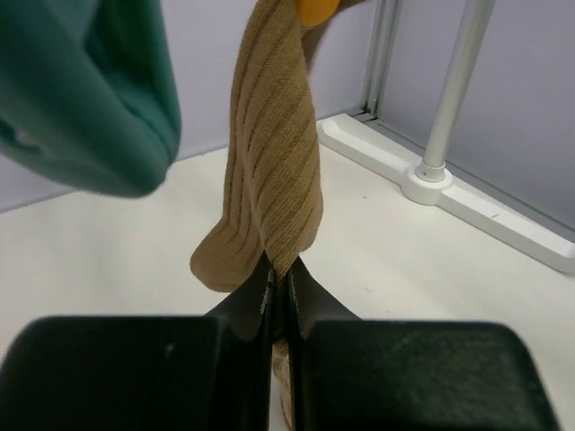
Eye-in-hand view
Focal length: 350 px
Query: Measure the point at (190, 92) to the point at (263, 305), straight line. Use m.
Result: 0.450 m
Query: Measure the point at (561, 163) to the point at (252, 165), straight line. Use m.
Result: 0.509 m
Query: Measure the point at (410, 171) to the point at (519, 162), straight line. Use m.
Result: 0.191 m
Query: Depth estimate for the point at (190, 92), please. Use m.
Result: 0.476 m
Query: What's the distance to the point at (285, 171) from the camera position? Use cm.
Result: 10.6 cm
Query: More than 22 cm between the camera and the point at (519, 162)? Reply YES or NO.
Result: YES
